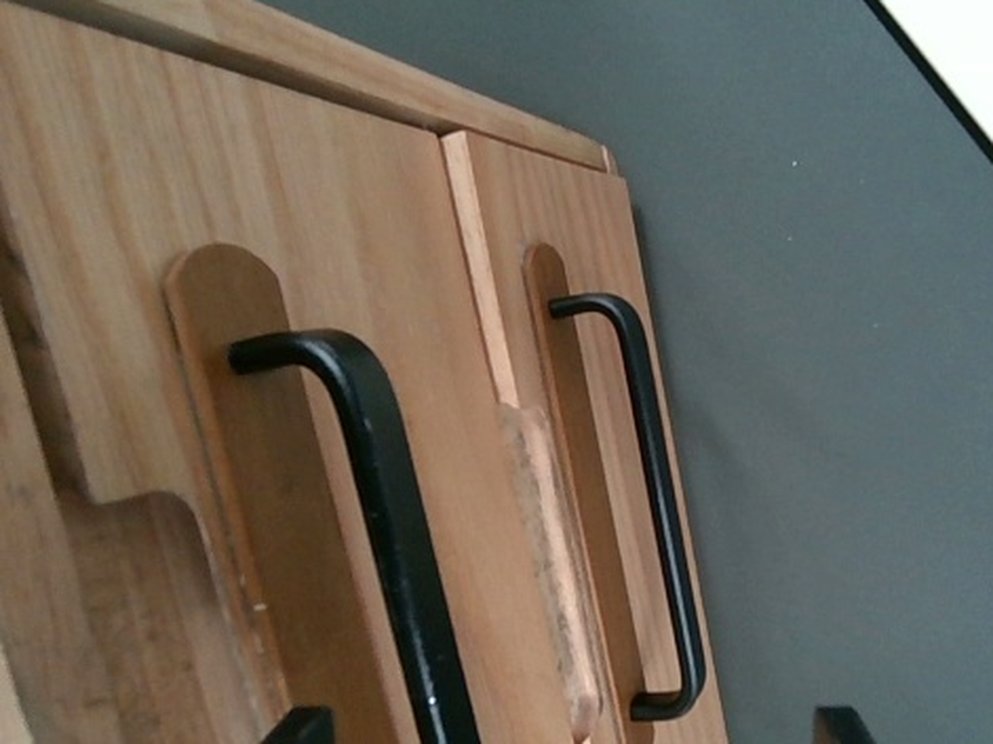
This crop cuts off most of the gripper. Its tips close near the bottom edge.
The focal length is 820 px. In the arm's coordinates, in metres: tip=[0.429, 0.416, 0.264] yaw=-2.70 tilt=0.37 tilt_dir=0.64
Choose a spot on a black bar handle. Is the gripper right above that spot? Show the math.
Black bar handle: at (357, 380)
Going straight down, the gripper lands at: (800, 440)
Offset right in the picture ≈ -0.047 m
Offset up in the picture ≈ 0.063 m
Picture right, in the arm's axes = (cos(yaw), sin(yaw)) = (cos(-2.70), sin(-2.70)) = (-0.904, -0.427)
Picture up, in the arm's axes = (-sin(yaw), cos(yaw)) = (0.427, -0.904)
Move = offset right · picture right + offset up · picture up = -0.047 · (-0.904, -0.427) + 0.063 · (0.427, -0.904) = (0.069, -0.037) m
Goal = tip + move = (0.429, 0.416) + (0.069, -0.037) = (0.498, 0.379) m
Distance to move = √(0.069² + (-0.037)²) = 0.078 m
Lined up (within 0.02 m)? 0.078 ≥ 0.02, so no
